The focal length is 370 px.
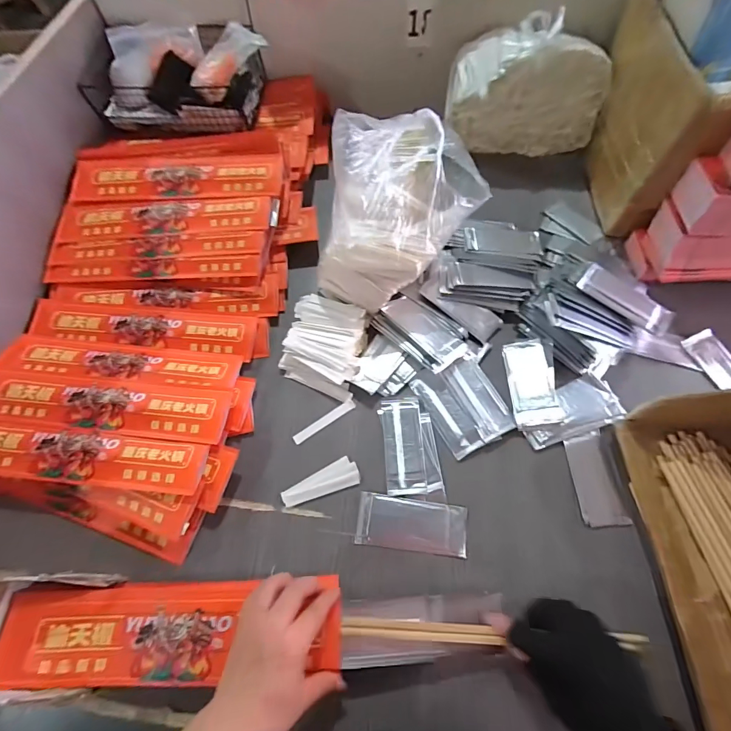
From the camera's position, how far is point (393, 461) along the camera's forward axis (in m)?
0.463

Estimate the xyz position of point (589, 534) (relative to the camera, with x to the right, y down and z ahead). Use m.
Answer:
(0.255, 0.192, 0.425)

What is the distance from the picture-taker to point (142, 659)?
37.0cm

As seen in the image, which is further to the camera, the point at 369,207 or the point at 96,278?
the point at 96,278

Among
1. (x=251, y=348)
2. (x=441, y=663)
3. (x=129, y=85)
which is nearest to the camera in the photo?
(x=441, y=663)

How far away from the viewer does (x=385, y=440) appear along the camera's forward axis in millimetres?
476

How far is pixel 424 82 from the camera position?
68.7 cm

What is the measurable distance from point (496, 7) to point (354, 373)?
25.50 inches

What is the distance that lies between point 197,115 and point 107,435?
0.537 m

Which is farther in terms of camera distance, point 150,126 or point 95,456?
point 150,126

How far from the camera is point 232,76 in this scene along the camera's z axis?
59.9 centimetres

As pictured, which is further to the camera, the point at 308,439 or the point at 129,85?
the point at 129,85

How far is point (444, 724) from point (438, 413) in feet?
1.020

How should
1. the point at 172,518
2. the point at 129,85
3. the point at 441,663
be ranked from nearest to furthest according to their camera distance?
1. the point at 441,663
2. the point at 172,518
3. the point at 129,85

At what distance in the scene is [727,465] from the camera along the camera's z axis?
415 mm

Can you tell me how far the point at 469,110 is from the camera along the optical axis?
2.085 feet

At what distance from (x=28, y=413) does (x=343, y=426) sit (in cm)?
39.8

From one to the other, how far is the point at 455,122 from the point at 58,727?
1.871 metres

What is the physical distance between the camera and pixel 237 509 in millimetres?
451

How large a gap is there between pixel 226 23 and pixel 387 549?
832 mm

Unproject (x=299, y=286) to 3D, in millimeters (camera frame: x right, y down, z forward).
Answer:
(-139, -166, 784)

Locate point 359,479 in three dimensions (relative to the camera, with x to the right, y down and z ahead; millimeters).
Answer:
(-8, 140, 458)

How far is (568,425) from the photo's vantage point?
469 millimetres
